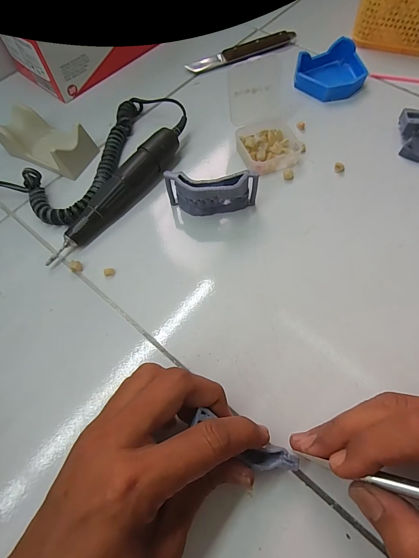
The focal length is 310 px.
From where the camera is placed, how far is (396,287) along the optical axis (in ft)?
0.858

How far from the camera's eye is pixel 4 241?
31.0 centimetres

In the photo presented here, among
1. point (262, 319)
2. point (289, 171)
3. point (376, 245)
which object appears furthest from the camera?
point (289, 171)

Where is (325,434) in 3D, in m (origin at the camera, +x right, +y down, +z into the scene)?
(0.066, 0.089, 0.176)

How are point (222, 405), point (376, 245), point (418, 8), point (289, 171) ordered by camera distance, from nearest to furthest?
point (222, 405), point (376, 245), point (289, 171), point (418, 8)

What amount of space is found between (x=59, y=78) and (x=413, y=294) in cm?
42.3

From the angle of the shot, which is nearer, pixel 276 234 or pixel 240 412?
pixel 240 412

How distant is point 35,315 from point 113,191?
171 mm

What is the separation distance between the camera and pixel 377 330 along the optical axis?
0.804ft

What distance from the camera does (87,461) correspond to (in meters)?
0.148

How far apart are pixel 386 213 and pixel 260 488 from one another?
258mm

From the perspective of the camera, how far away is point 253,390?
9.02 inches

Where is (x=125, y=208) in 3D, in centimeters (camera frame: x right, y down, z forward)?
(-8.0, -6.7, 29.5)

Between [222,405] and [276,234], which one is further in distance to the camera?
[276,234]

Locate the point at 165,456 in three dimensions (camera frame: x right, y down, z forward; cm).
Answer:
(-2.1, 8.6, 15.0)

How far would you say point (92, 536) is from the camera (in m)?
0.135

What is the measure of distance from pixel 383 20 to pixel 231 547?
1.767ft

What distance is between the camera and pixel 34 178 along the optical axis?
0.966ft

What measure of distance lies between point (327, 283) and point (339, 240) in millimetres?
47

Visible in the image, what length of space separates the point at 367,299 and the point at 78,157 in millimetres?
306

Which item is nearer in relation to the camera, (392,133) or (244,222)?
(244,222)

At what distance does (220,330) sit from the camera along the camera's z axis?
24.8 cm

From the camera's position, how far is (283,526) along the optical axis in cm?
19.4
